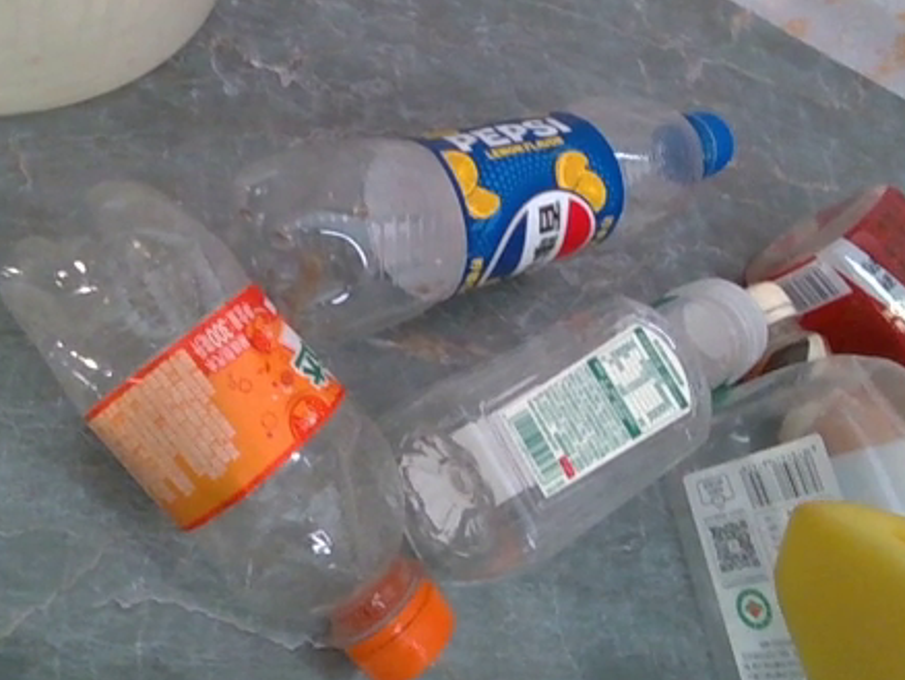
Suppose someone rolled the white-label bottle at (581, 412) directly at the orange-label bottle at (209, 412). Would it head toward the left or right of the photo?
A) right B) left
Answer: B) left
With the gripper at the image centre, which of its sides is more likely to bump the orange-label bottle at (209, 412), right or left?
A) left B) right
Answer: A) left
